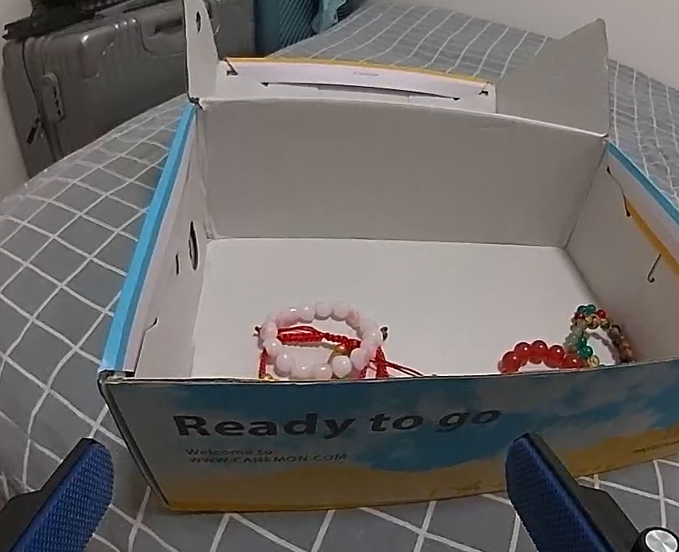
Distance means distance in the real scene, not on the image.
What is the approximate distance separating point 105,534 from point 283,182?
10.60 inches

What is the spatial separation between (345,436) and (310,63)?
476 mm

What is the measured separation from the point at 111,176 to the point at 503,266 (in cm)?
38.2

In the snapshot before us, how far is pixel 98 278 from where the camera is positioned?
0.339 metres

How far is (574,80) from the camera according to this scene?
1.330ft

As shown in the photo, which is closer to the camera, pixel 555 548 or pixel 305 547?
pixel 555 548

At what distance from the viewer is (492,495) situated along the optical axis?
24.2 cm

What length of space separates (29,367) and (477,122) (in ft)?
1.190

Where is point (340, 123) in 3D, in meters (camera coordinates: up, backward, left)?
(0.107, -0.334, -0.001)

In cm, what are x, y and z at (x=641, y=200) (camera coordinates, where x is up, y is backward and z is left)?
(6.1, -31.7, -22.9)

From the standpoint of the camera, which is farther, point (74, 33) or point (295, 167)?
point (74, 33)

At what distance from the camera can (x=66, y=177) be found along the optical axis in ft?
1.461

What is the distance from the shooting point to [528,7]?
1.078m

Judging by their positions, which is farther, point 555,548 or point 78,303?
point 78,303

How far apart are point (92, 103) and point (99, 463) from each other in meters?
0.689

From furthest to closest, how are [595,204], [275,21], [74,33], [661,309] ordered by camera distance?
1. [275,21]
2. [74,33]
3. [595,204]
4. [661,309]

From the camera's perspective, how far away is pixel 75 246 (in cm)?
36.2

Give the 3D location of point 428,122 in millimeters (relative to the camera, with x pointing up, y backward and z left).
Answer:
(112, -340, -65)

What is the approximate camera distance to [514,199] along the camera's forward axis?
0.391 meters

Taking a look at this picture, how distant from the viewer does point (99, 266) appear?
0.348 meters

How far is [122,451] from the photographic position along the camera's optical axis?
249 mm

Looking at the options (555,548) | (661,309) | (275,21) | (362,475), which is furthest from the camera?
(275,21)

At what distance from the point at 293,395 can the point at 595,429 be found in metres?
0.153
